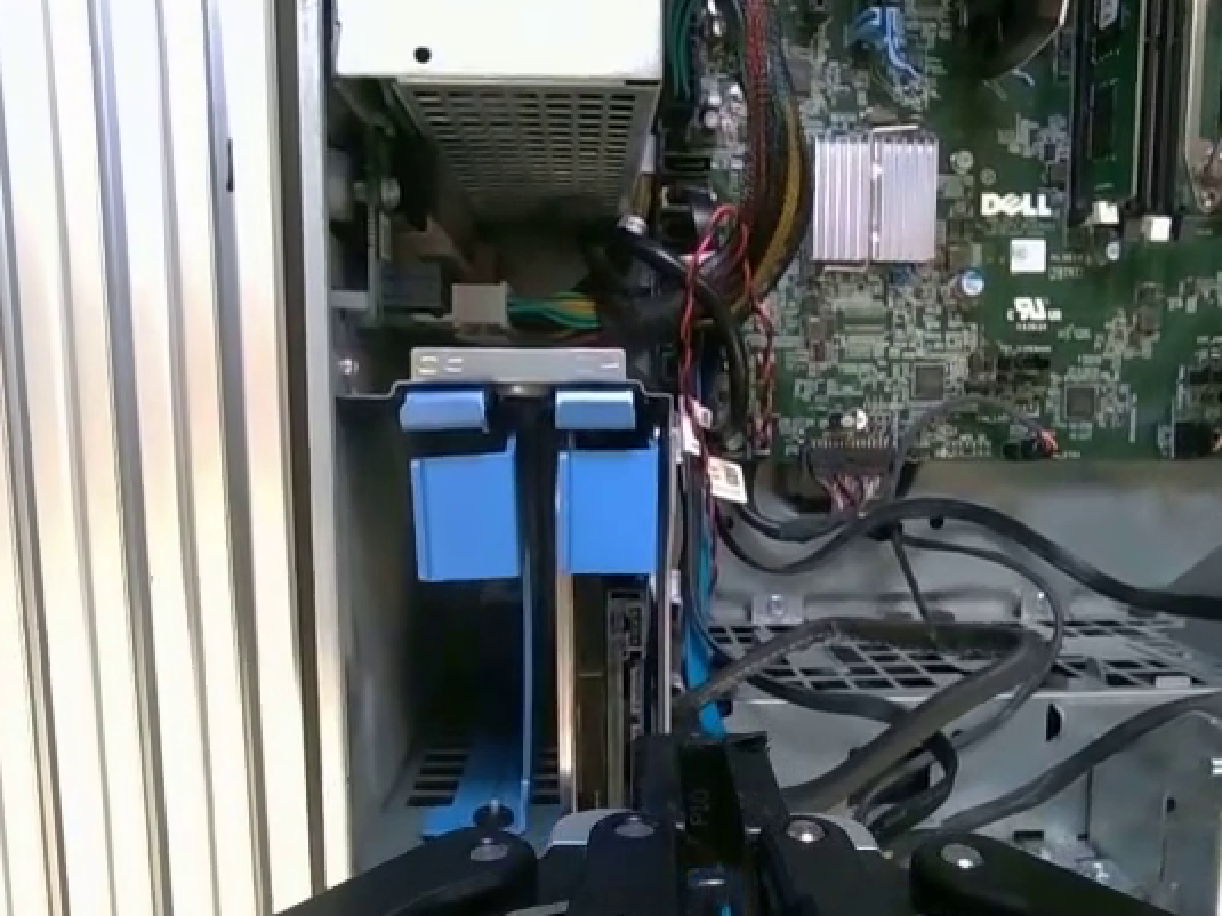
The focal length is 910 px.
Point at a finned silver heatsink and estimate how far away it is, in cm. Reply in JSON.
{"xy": [873, 193], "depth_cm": 31.5}
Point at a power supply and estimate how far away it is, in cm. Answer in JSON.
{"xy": [496, 37], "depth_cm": 17.0}
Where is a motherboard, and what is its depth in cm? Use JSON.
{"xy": [1040, 236], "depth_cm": 32.7}
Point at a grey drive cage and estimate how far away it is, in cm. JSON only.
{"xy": [510, 364], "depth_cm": 18.5}
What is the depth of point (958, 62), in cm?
31.8
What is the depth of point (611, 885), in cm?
9.4
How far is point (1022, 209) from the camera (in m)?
0.325
